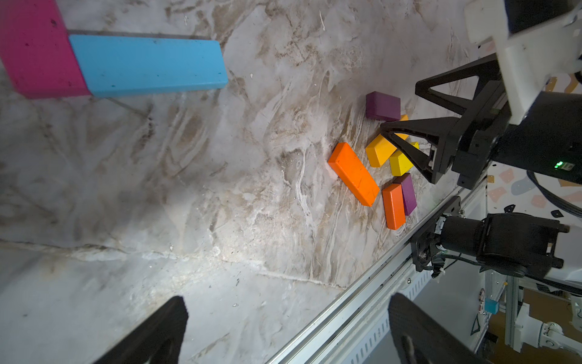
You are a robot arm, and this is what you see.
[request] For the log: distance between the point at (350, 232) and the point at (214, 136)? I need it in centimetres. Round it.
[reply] 21 centimetres
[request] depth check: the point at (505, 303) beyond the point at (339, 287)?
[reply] yes
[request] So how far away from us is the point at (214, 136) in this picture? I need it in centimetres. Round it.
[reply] 17 centimetres
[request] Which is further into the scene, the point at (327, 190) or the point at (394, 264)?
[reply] the point at (394, 264)
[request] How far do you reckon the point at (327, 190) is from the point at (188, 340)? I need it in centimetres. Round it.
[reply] 19 centimetres
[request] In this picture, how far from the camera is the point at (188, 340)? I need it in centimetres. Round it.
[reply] 17 centimetres
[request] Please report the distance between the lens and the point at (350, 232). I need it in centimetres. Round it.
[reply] 28 centimetres
